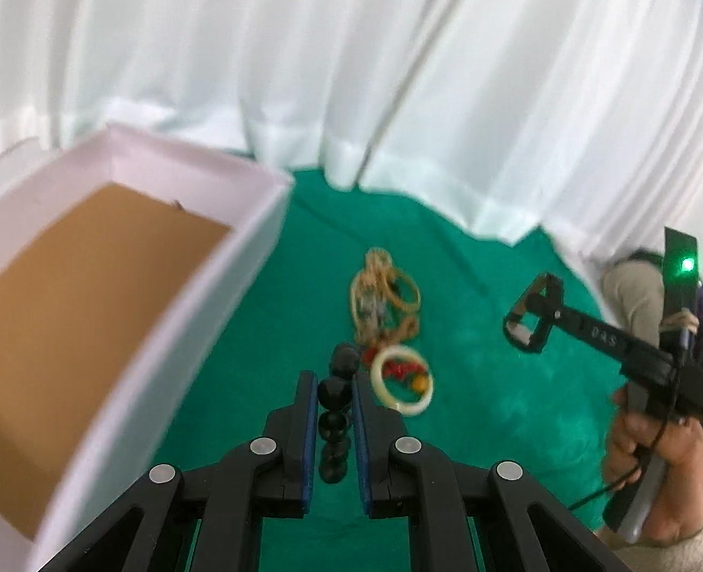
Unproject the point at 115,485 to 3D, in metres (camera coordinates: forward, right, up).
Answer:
(0.149, -0.156, -0.133)

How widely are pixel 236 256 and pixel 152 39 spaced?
48.5cm

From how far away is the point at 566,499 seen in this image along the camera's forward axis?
0.308 meters

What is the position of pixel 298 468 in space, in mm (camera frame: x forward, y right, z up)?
(67, -12, -41)

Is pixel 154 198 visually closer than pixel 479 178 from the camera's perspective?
Yes

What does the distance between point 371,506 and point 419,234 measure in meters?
0.554

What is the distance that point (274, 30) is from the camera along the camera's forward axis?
0.408 m

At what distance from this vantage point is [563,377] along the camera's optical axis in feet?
1.529

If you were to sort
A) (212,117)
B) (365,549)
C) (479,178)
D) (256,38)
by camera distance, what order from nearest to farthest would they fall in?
1. (365,549)
2. (256,38)
3. (212,117)
4. (479,178)

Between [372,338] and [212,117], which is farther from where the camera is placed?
[212,117]

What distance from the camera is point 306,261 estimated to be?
1.441ft

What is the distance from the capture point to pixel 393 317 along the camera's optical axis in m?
0.416

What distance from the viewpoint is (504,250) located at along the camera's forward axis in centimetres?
68.6

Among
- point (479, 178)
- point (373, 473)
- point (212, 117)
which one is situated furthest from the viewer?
point (479, 178)

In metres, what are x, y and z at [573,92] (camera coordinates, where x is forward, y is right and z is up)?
(0.487, 0.471, 0.404)

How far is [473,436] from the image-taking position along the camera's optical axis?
0.336 metres

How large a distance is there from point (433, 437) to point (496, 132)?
0.552 m

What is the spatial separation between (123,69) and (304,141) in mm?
388

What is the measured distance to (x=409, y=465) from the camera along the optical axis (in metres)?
0.065

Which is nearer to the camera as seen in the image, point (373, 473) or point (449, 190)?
point (373, 473)

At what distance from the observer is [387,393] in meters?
0.325

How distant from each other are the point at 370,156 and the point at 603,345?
0.524 metres

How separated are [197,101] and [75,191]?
28.2cm
